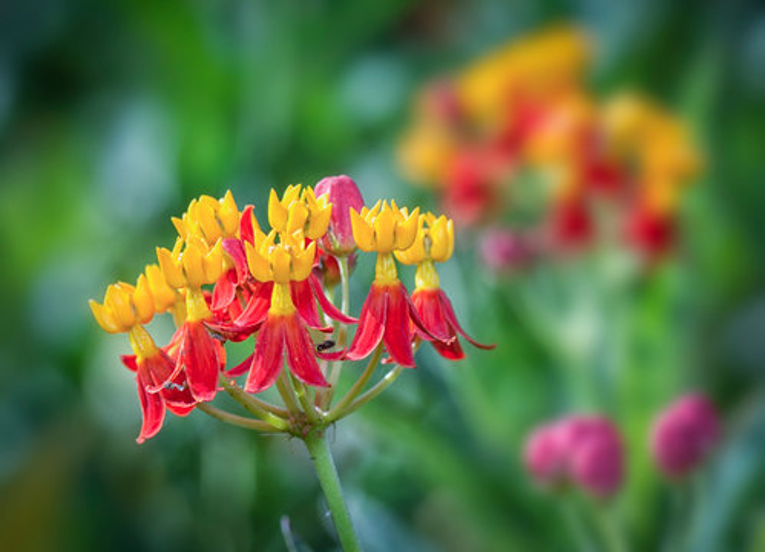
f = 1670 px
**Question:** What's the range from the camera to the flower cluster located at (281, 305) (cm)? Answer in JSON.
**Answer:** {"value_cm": 19}

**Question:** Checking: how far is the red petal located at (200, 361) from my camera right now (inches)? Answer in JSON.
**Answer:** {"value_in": 7}

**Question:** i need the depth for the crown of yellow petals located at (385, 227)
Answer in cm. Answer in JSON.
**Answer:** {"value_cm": 19}

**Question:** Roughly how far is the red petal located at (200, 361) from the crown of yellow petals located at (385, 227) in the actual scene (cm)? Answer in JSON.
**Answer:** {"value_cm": 3}

